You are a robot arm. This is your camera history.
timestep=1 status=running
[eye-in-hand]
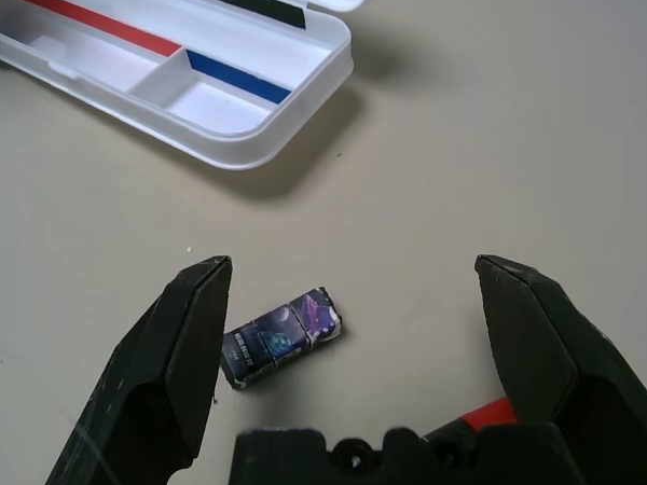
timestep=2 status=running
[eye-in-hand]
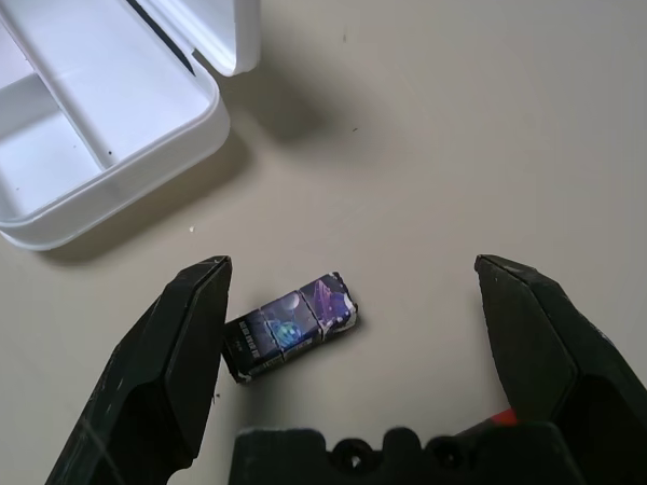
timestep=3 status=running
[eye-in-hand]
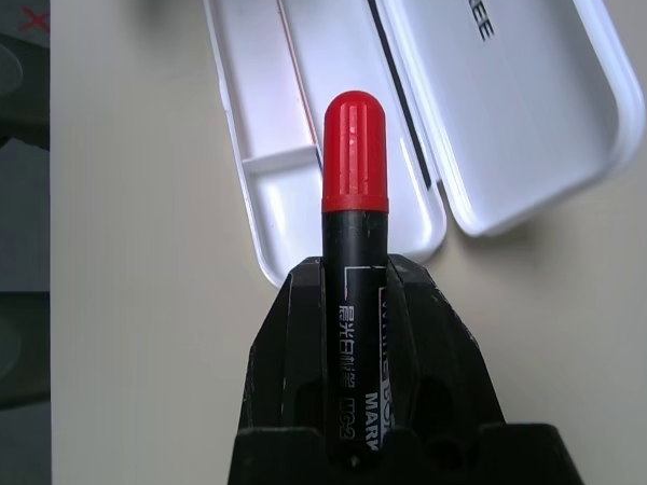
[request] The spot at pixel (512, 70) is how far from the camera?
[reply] about 15.0 cm
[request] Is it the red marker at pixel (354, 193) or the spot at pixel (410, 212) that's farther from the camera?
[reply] the spot at pixel (410, 212)
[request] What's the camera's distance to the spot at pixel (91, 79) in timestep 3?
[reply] about 21.8 cm
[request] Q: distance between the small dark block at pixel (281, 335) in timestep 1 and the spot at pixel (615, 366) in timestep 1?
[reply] about 8.9 cm
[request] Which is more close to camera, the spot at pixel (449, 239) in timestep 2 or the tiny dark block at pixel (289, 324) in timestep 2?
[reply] the tiny dark block at pixel (289, 324) in timestep 2
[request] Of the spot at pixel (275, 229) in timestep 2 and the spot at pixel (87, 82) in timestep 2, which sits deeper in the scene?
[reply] the spot at pixel (87, 82) in timestep 2
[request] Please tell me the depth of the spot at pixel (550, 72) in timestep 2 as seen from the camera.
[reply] about 18.7 cm
